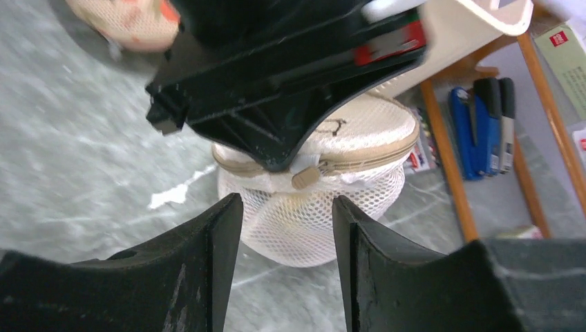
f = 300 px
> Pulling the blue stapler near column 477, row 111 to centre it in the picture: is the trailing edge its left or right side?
Right.
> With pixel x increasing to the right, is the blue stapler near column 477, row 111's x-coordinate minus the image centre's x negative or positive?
Positive.
